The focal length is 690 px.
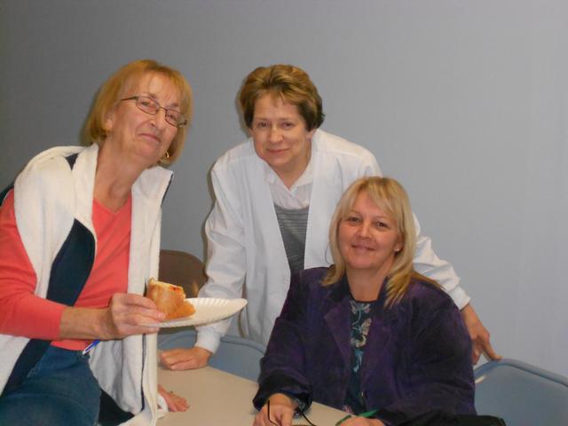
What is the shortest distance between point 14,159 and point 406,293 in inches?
161

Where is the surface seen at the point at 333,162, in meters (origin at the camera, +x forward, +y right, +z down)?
(2.59, 0.18, -0.19)

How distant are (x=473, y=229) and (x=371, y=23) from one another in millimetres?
1037

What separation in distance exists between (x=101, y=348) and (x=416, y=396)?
2.86ft

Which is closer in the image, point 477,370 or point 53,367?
point 53,367

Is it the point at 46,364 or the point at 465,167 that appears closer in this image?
the point at 46,364

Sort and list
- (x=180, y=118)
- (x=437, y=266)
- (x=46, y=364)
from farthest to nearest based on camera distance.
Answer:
(x=437, y=266), (x=180, y=118), (x=46, y=364)

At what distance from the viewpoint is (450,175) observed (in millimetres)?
2975

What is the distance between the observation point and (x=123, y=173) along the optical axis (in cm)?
190

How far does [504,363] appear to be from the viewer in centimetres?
213

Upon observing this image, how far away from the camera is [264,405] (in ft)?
5.99

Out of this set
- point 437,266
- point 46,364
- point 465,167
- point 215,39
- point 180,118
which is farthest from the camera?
point 215,39

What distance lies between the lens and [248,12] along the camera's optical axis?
12.1 ft

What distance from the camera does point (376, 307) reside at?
82.7 inches

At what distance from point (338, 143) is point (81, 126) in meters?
2.68

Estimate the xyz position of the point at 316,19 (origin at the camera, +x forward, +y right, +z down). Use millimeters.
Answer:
(3371, 157, -936)

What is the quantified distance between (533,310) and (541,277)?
149mm

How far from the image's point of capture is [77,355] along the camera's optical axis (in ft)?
5.81

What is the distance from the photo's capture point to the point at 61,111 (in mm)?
4914

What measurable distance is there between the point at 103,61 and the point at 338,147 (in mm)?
2494

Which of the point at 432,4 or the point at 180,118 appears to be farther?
the point at 432,4

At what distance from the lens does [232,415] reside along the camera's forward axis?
181 centimetres

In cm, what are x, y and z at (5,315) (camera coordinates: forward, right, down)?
(153, -61, 23)
